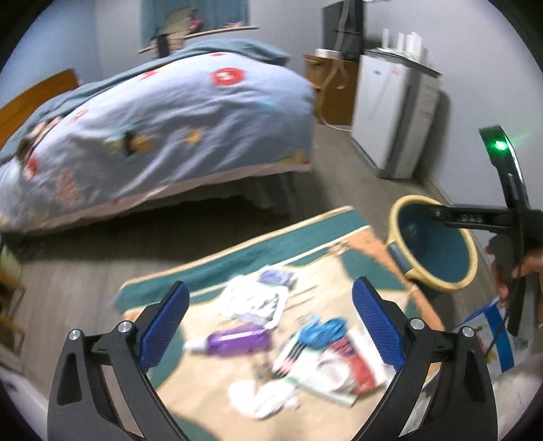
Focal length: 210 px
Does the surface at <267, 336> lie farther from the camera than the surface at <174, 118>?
no

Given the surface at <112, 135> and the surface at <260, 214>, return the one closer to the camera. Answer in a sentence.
When the surface at <112, 135> and the surface at <260, 214> are compared by distance to the camera, the closer is the surface at <112, 135>.

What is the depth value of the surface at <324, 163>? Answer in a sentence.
Along the camera's viewing axis, the surface at <324, 163> is 99.0 cm out.

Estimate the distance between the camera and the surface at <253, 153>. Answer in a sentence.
Along the camera's viewing axis, the surface at <253, 153> is 43.1 cm out.

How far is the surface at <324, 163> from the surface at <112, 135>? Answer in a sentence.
Between the surface at <324, 163> and the surface at <112, 135>, the distance is 90.9 cm.

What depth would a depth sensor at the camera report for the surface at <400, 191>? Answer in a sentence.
Along the camera's viewing axis, the surface at <400, 191> is 85.0 cm out.

